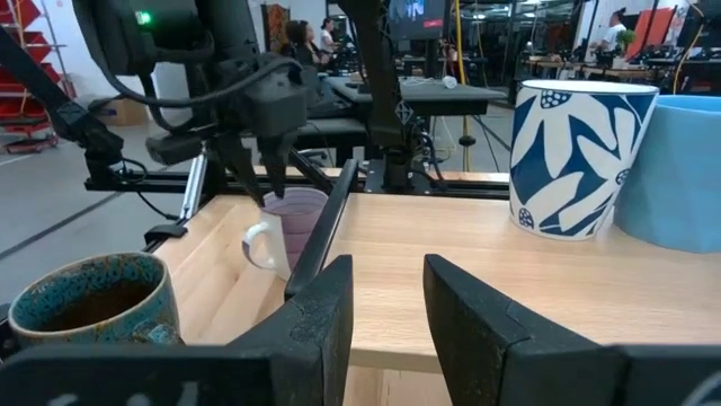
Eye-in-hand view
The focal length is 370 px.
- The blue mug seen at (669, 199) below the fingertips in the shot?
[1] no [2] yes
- [1]
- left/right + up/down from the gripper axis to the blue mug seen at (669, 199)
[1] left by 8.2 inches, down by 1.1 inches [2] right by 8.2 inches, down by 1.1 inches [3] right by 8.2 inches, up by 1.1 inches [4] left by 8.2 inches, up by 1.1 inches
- [2]
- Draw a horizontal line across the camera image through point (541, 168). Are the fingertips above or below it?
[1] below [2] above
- [1]
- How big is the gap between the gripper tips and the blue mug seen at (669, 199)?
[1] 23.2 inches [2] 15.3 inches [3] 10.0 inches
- [3]
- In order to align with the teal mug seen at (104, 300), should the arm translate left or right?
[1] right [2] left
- [2]
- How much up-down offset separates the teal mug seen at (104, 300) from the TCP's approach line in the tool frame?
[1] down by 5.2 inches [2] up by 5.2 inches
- [1]
